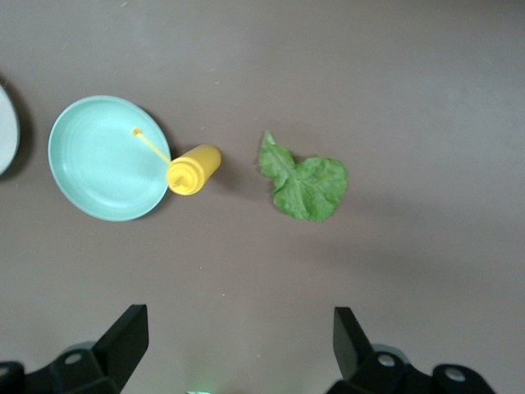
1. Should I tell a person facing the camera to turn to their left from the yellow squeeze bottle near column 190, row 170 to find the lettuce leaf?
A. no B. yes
B. yes
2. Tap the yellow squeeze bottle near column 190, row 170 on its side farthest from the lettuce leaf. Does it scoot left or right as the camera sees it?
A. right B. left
A. right
